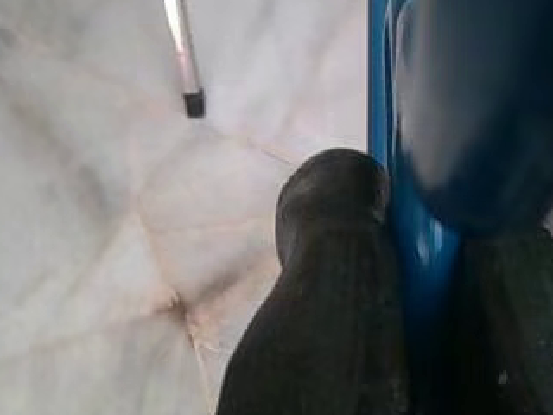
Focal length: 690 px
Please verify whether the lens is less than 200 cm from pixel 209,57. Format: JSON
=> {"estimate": true}
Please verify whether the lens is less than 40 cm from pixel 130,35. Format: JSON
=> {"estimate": false}
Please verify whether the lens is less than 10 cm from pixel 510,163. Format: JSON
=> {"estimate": true}
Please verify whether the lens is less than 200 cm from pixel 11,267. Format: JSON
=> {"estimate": true}
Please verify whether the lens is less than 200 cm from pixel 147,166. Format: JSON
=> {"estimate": true}
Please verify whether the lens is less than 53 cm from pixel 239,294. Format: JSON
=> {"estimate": false}
